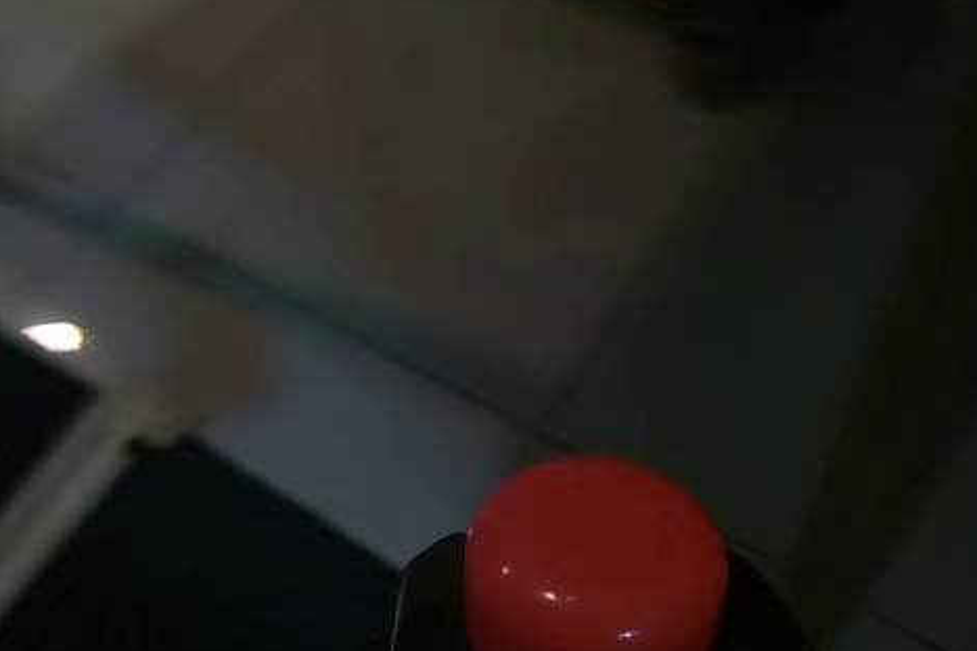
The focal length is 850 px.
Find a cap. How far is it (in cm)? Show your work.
Position in the image: (595, 582)
Opposite edges: (469, 636), (716, 636)
Size in the image = 716 − 469 = 247 px
Actual size ≈ 2.1 cm
Distance from the camera = focal length × actual size ÷ size in the image = 850 × 2.1 ÷ 247 = 7.2 cm
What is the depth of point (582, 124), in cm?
89.5
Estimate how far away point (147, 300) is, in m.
0.861
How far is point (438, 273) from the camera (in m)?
0.856
